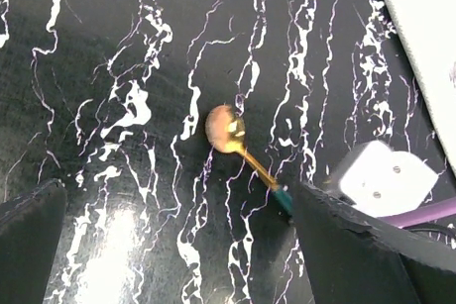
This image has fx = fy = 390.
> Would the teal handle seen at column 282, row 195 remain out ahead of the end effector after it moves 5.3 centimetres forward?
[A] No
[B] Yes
B
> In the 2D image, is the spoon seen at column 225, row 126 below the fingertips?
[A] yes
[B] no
B
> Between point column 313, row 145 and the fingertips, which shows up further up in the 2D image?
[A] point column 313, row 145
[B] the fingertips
A
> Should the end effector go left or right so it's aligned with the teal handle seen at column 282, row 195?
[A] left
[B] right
B
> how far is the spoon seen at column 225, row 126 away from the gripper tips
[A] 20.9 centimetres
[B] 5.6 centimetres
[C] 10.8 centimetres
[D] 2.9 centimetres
A
